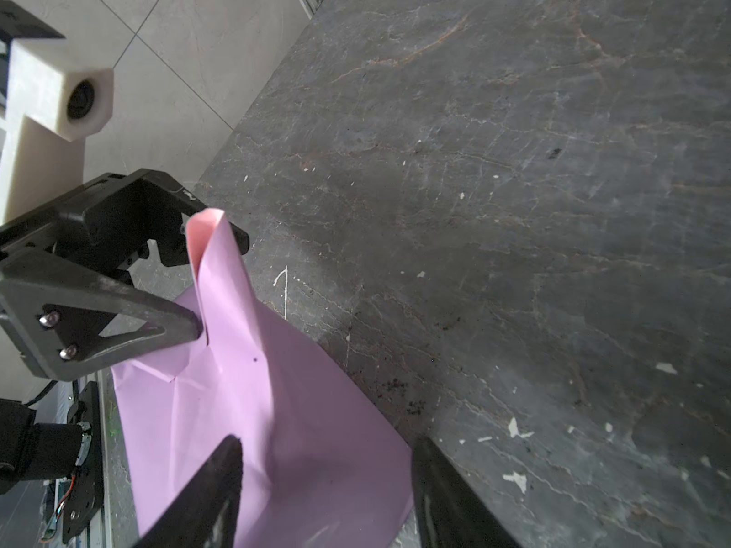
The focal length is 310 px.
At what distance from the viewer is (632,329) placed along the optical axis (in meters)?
0.18

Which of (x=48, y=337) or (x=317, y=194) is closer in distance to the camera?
(x=48, y=337)

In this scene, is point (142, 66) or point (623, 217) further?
point (142, 66)

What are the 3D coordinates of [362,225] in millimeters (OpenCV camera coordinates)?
(-5, -44, 301)

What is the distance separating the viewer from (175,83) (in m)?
0.52

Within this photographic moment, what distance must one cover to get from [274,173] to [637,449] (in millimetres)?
415

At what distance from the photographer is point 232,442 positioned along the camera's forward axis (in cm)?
8.5

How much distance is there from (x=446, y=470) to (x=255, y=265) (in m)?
0.33

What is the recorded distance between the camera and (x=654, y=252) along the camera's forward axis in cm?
19.1

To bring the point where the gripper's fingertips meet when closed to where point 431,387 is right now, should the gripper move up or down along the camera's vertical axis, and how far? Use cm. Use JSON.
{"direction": "down", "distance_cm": 2.2}

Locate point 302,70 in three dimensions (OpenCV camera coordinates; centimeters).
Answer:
(-10.5, -30.9, 48.8)

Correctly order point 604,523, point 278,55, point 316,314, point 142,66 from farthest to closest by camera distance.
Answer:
1. point 278,55
2. point 142,66
3. point 316,314
4. point 604,523

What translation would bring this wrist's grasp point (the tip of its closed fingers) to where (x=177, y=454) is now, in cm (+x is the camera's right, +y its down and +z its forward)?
(-6.4, 1.9, 2.4)

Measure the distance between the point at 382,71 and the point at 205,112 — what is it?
0.39 metres

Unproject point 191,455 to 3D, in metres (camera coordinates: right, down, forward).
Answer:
(-0.070, 0.068, 0.115)

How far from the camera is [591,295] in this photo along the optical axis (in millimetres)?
196

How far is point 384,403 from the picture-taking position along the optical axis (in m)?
0.23

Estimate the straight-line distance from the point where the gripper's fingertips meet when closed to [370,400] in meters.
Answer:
0.14

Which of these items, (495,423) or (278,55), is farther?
(278,55)

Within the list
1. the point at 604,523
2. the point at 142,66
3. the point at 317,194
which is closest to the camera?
the point at 604,523

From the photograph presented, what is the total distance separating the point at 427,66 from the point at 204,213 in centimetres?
31.5

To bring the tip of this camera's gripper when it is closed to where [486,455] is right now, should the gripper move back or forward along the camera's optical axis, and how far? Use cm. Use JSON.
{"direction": "forward", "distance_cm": 9.6}

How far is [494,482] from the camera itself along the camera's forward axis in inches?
7.19

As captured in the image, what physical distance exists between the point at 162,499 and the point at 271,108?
0.52m

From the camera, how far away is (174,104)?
1.739 feet

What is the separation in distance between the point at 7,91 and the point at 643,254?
1.037 ft

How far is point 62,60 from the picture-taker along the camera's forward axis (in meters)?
0.11
